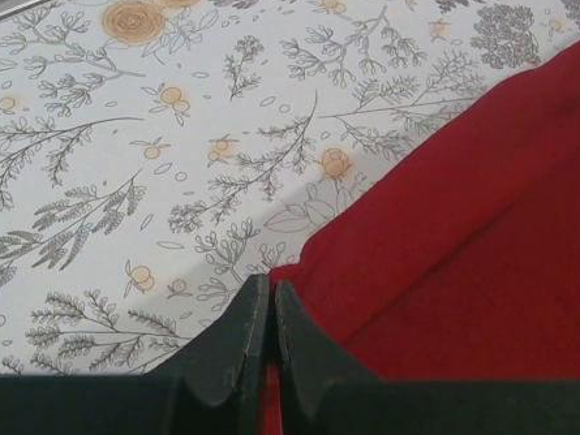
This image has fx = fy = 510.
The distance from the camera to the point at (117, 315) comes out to 9.7 in.
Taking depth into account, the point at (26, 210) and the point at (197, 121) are 4.2 in apart.
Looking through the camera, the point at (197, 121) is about 12.0 in away.
